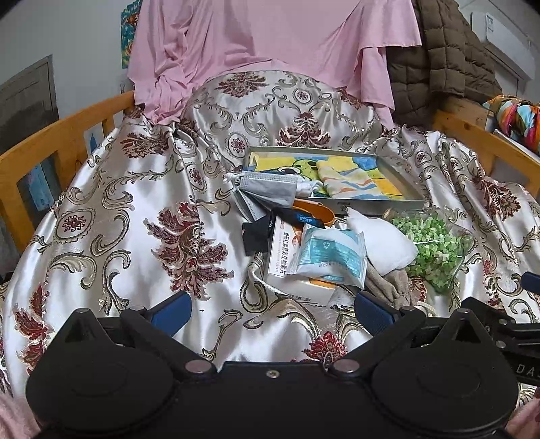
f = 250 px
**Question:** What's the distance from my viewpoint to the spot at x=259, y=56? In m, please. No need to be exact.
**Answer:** Approx. 0.85 m

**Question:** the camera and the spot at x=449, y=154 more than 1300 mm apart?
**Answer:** Nope

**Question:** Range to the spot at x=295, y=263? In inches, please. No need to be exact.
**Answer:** Approx. 11 in

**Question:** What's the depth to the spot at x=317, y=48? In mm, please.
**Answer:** Approx. 881 mm

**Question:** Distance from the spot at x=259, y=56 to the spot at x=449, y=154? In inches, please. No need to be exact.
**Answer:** Approx. 32 in

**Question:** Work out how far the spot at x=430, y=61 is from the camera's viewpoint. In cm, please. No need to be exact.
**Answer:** Approx. 61 cm

